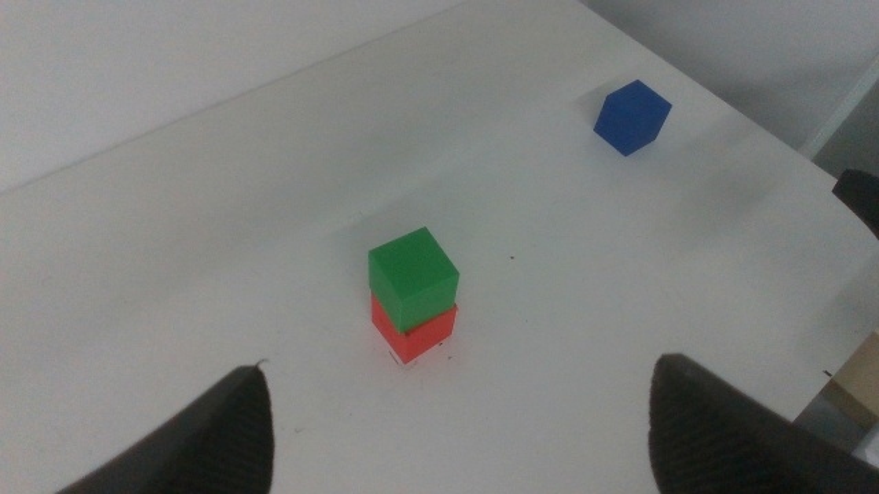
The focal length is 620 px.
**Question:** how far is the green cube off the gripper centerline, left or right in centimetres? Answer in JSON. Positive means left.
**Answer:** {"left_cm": 2.2}

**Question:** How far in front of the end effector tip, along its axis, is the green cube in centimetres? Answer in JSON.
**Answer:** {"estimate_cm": 32.0}

